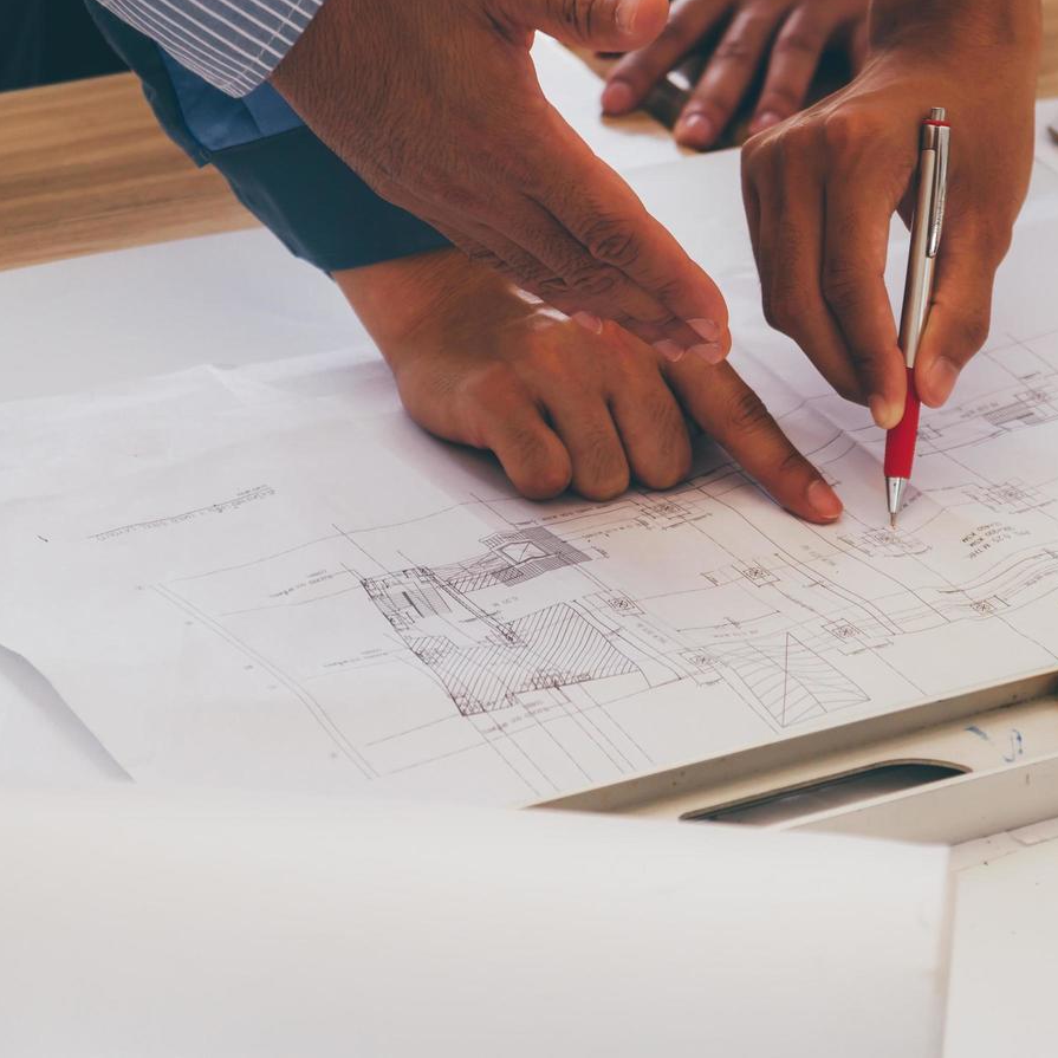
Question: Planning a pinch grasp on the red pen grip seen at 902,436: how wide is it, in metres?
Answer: 0.01 m

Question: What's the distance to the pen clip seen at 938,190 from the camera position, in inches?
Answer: 27 in

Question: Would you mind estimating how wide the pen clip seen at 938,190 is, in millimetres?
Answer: 5 mm

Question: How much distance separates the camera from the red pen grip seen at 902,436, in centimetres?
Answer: 67 cm

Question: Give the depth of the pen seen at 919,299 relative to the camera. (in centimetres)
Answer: 69 cm

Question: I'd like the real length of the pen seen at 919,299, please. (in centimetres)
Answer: 13 cm

